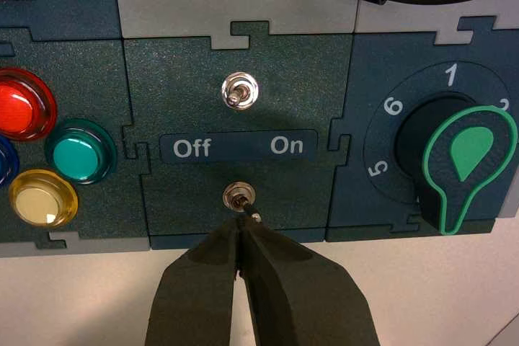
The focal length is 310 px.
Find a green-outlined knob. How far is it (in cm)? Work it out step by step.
Pixel: (456, 138)
Edge pixels: (417, 195), (484, 105)
Span in pixels = sqrt((484 - 417)**2 + (195 - 105)**2) = 112 px
True span ~ 5.1 cm
Distance = focal length * true span / span in pixels = 310 * 5.1 / 112 = 14.1 cm
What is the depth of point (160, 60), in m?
0.13
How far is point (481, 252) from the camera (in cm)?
29.7
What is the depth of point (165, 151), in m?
0.15
